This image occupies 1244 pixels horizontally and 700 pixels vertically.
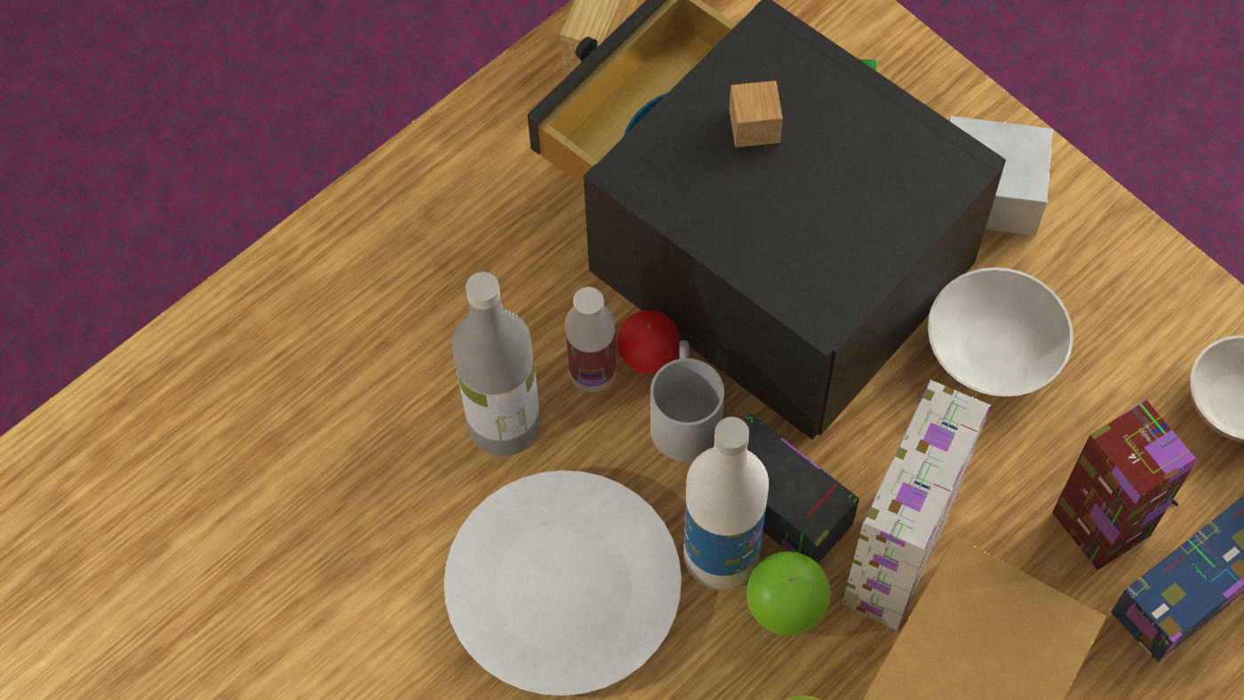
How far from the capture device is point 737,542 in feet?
6.183

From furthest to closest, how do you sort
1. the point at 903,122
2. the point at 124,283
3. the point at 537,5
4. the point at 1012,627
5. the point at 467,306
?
the point at 537,5
the point at 124,283
the point at 467,306
the point at 903,122
the point at 1012,627

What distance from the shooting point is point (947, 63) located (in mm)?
2274

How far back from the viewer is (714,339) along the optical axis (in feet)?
6.748

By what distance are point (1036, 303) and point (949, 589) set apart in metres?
0.372

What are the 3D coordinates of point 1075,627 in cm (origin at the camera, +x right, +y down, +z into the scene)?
(42.5, 26.0, 187.9)

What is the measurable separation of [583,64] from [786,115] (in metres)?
0.221

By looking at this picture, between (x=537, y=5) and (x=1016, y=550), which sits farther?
(x=537, y=5)

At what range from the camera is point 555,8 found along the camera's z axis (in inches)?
135.87

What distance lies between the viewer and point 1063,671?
1.860m

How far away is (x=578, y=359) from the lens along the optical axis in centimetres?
203.4

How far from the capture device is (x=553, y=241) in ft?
7.148

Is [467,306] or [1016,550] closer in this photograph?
[1016,550]

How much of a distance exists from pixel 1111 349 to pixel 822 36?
44.9cm

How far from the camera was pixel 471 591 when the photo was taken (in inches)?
78.32

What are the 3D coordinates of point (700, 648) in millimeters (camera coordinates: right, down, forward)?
(77, 293, 1974)

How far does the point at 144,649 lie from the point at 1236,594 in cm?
107.1
